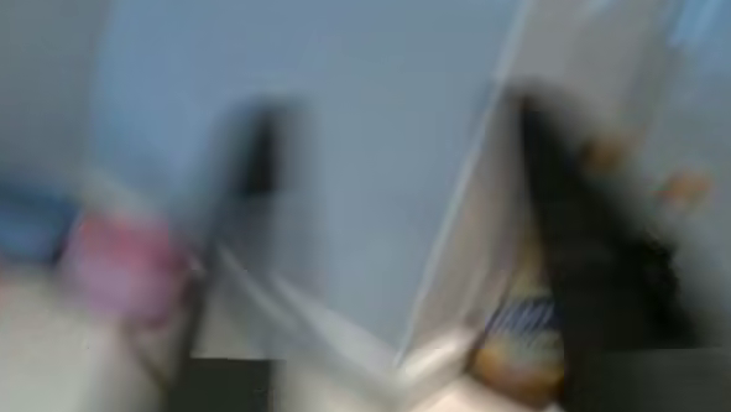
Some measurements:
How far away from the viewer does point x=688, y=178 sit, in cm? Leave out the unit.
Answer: 113.7
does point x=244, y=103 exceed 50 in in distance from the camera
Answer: nope
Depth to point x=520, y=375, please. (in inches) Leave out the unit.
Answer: 28.0
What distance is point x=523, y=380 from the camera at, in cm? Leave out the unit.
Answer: 71.2
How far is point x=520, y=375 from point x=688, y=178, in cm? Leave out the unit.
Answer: 56.1
